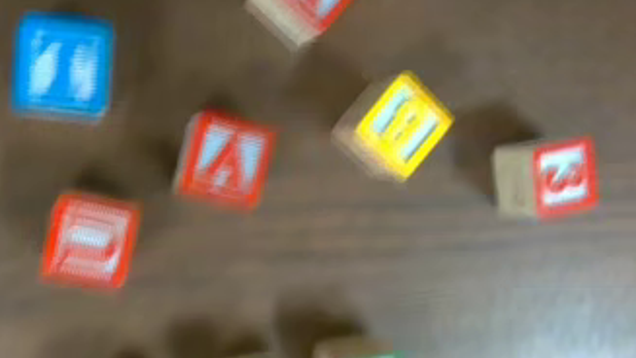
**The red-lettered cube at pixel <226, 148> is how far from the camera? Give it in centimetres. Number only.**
24

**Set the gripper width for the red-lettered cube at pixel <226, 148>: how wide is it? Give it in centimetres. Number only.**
3

